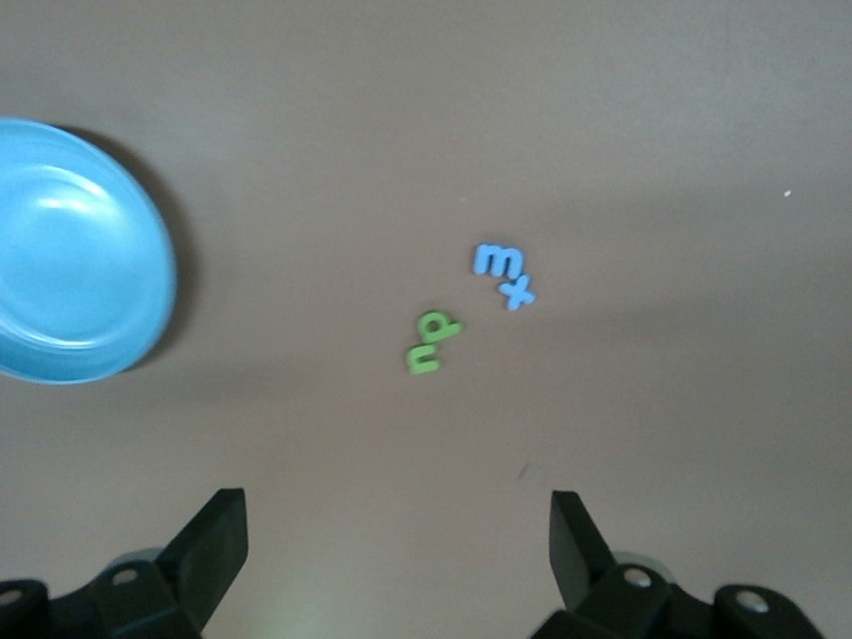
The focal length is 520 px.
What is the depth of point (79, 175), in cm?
38.4
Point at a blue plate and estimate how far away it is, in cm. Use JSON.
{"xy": [87, 258], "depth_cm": 40.2}
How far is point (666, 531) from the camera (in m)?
0.500
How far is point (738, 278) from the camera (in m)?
0.430
